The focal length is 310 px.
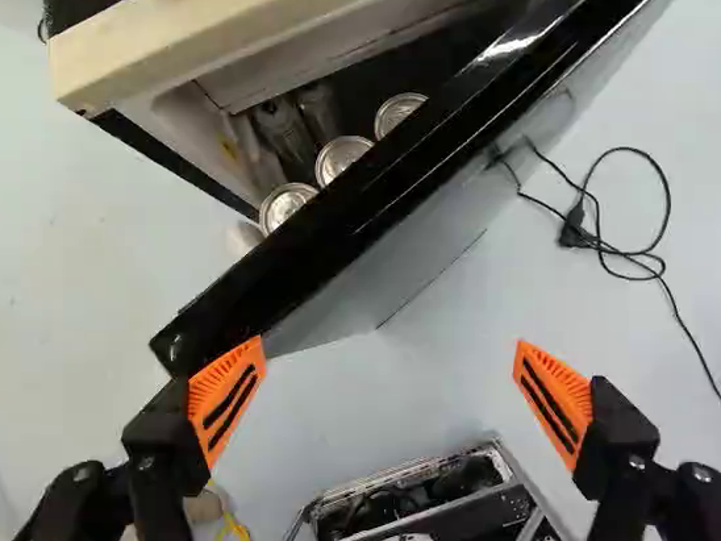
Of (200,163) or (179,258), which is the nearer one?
(200,163)

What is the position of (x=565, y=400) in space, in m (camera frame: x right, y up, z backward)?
(0.085, -0.054, -0.122)

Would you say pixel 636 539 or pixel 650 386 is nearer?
pixel 636 539

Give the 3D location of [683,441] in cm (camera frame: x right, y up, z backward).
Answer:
(90.3, -48.0, -76.6)

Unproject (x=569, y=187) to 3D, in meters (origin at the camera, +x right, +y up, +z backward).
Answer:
(0.650, 0.258, -0.929)

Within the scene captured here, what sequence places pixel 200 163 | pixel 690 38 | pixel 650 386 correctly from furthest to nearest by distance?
pixel 690 38 > pixel 650 386 > pixel 200 163

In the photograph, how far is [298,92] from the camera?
0.457m

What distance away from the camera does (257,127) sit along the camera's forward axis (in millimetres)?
471

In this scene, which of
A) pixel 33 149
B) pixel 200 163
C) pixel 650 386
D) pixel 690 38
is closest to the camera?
pixel 200 163

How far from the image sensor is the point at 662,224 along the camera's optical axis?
0.864 metres

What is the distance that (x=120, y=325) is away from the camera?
1060 millimetres

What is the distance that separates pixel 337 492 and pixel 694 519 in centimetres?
91.8

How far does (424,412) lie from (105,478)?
88.7 cm

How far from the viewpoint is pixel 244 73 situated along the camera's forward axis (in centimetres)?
32.3

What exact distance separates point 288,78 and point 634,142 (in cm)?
111.3

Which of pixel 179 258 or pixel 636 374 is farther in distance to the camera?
pixel 179 258

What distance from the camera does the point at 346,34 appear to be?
12.29 inches

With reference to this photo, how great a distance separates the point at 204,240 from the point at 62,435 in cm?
75.3

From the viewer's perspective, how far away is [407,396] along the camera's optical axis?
35.26 inches

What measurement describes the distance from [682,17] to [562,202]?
796 millimetres

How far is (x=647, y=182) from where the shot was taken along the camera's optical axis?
89.0 cm

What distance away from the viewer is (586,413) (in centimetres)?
11.2

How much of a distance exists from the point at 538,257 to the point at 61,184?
1.633 metres
